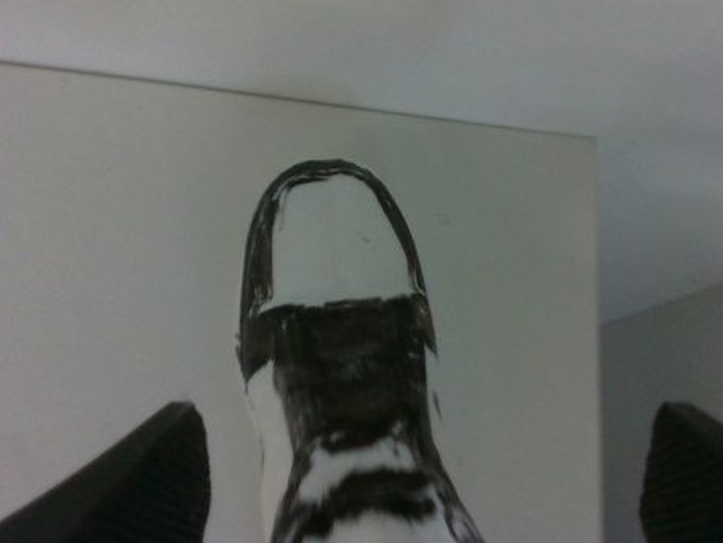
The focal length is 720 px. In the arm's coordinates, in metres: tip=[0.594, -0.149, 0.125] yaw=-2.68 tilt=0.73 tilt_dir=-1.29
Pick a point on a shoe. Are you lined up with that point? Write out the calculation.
Shoe: pixel (341, 356)
Going straight down, the gripper lands at: (393, 475)
Offset right in the picture: about -0.011 m
Offset up in the picture: about 0.027 m
Picture right, in the arm's axes = (cos(yaw), sin(yaw)) = (cos(-2.68), sin(-2.68)) = (-0.895, -0.445)
Picture up, in the arm's axes = (-sin(yaw), cos(yaw)) = (0.445, -0.895)
Move = offset right * picture right + offset up * picture up = -0.011 * (-0.895, -0.445) + 0.027 * (0.445, -0.895) = (0.022, -0.019) m
New position = tip + move = (0.594, -0.149) + (0.022, -0.019) = (0.616, -0.168) m
Distance to move = sqrt(0.022^2 + (-0.019)^2) = 0.029 m
Lined up (within 0.02 m)? 0.029 >= 0.02, so no
